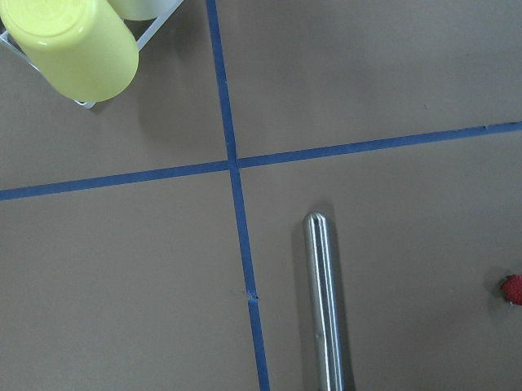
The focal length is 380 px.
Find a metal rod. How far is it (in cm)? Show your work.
Pixel: (316, 224)
Opposite edges: (313, 303), (335, 300)
Size in the image = √((335 - 313)² + (303 - 300)²) = 22 px
Actual size ≈ 2.2 cm
Depth = focal length × actual size / size in the image = 380 × 2.2 / 22 = 38.0 cm
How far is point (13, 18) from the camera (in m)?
0.220
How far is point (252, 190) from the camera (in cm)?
38.3
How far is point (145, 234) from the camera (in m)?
0.377
